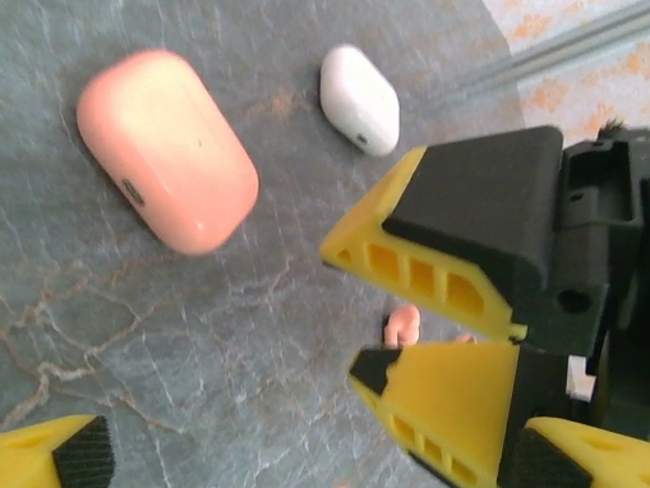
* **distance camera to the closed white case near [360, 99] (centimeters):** 25.3
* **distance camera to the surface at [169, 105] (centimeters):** 14.4
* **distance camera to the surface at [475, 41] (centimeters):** 57.9
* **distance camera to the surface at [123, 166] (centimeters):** 13.5
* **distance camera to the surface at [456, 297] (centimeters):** 11.7
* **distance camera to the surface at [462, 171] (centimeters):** 12.4
